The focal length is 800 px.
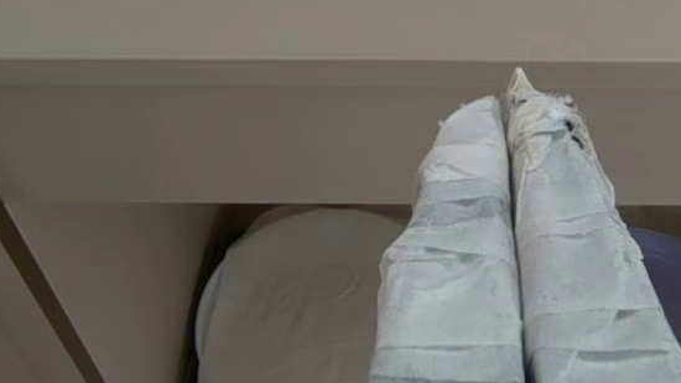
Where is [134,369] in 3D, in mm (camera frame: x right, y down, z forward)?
(-148, 130, 611)

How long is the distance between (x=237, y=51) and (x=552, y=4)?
13.9 centimetres

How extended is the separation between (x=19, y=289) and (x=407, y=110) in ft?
0.805

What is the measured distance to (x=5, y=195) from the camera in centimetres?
41.7

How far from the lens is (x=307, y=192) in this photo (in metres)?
0.396

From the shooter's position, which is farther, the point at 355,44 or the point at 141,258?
the point at 141,258

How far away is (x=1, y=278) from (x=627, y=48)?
13.40 inches

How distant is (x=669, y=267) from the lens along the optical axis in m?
0.719

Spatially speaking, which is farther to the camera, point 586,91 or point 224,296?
point 224,296

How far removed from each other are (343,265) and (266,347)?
107mm

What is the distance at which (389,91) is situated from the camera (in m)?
0.337

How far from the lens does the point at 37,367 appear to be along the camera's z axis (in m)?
0.520

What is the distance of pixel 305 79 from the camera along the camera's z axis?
337mm

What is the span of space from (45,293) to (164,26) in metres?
0.197

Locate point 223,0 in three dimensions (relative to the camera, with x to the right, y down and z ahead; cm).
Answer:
(-5.1, -8.6, 36.2)

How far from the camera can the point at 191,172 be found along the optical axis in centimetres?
39.0

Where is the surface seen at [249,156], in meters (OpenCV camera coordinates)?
(-0.041, -0.017, 0.378)

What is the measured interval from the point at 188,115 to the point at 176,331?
385 mm

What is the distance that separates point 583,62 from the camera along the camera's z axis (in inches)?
12.47

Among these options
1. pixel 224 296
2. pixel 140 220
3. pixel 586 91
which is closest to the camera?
pixel 586 91

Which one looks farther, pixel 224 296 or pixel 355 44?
pixel 224 296

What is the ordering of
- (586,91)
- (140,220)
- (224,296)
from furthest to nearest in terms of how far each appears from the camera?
1. (224,296)
2. (140,220)
3. (586,91)

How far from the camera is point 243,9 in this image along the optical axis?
0.357 meters
